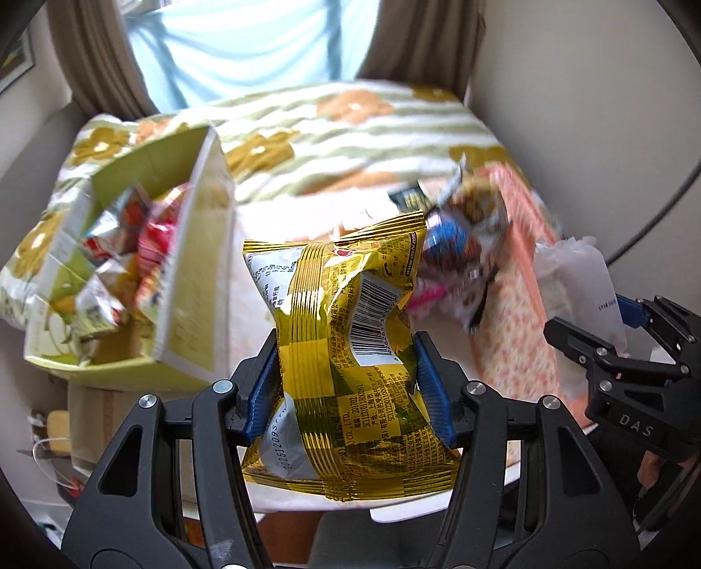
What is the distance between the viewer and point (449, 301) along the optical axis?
263 millimetres

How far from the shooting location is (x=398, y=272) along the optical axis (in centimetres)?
9.8

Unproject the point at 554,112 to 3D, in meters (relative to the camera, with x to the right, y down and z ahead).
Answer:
(0.707, -0.539, 0.606)

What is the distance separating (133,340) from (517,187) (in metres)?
0.58

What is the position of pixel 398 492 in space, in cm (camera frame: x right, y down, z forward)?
(1.8, 8.1, 7.2)

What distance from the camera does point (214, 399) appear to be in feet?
0.22

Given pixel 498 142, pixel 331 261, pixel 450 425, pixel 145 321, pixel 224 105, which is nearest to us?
pixel 450 425

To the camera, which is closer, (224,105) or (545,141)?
(545,141)

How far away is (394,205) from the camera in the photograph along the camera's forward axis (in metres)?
0.37

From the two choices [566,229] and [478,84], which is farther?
[478,84]

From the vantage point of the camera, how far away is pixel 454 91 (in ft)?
3.75

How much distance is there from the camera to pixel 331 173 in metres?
0.67

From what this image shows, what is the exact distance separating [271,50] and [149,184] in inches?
43.84

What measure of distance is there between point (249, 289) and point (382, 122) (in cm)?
80.5

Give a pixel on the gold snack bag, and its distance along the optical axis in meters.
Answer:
[346, 350], 0.083 meters

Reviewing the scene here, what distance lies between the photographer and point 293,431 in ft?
0.23

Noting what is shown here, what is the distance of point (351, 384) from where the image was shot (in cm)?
7.7

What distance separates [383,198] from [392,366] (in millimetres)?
334

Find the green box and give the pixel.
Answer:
[192,280]
